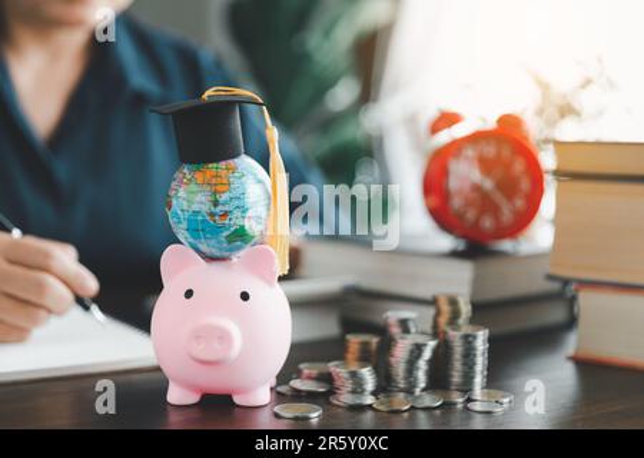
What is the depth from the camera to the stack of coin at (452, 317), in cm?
108.9
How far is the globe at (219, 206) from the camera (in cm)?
96.5
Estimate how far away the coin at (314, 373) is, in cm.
104.3
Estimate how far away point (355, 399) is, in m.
0.98
